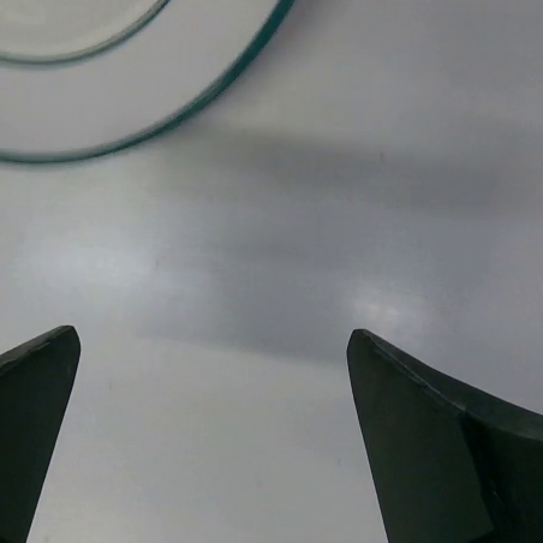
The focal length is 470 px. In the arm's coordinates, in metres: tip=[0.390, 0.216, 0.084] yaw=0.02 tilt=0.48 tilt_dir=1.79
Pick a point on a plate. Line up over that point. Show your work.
Plate: at (4, 77)
Where the gripper would land: (225, 274)
Gap right in the image: about -0.074 m
Gap up in the image: about 0.081 m
Image right, in the arm's axes = (cos(yaw), sin(yaw)) = (cos(0.02), sin(0.02)) = (1.000, 0.020)
Image up, in the arm's axes = (-sin(yaw), cos(yaw)) = (-0.020, 1.000)
Move = gap right * image right + gap up * image up = -0.074 * (1.000, 0.020) + 0.081 * (-0.020, 1.000) = (-0.076, 0.080) m
New position = tip + move = (0.390, 0.216) + (-0.076, 0.080) = (0.314, 0.296) m
Distance to move = sqrt((-0.076)^2 + 0.080^2) = 0.110 m
Already lined up (within 0.02 m)? 0.110 >= 0.02, so no
